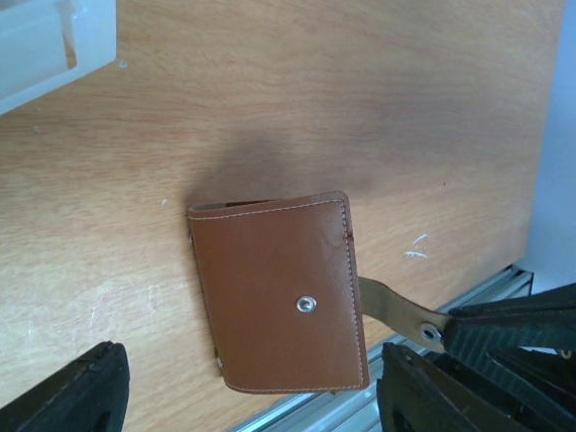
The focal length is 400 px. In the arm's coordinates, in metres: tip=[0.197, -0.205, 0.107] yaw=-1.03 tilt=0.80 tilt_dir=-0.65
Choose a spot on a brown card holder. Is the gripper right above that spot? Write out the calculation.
Brown card holder: at (283, 294)
Where the gripper would land: (92, 272)
Gap right in the image ≈ 0.072 m
Gap up in the image ≈ -0.014 m
Image right, in the arm's axes = (cos(yaw), sin(yaw)) = (cos(-1.03), sin(-1.03)) = (0.515, -0.857)
Image up, in the arm's axes = (-sin(yaw), cos(yaw)) = (0.857, 0.515)
Move = gap right · image right + gap up · image up = 0.072 · (0.515, -0.857) + (-0.014) · (0.857, 0.515) = (0.025, -0.069) m
Goal = tip + move = (0.197, -0.205) + (0.025, -0.069) = (0.222, -0.274) m
Length of the move = √(0.025² + (-0.069)²) = 0.073 m
Lined up (within 0.02 m)? 0.073 ≥ 0.02, so no
